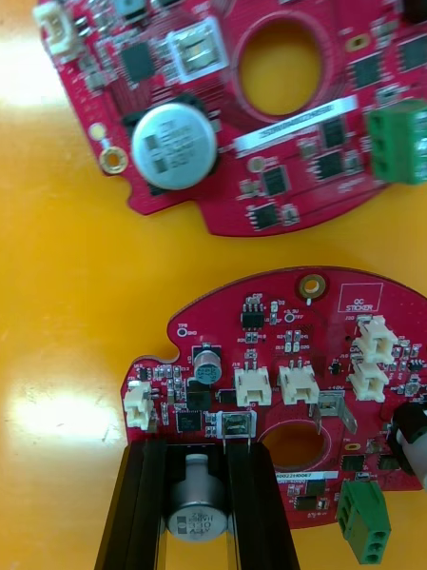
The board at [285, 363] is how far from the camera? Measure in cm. 9.7 cm.
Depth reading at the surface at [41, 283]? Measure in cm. 10.0 cm.
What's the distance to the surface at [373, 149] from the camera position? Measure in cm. 8.8 cm.
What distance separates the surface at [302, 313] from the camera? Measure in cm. 9.2 cm.
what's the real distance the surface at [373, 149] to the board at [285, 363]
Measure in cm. 5.6 cm.
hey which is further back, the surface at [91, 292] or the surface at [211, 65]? The surface at [91, 292].
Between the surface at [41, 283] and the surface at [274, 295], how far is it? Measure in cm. 6.2 cm.
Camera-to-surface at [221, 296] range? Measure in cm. 8.9 cm.
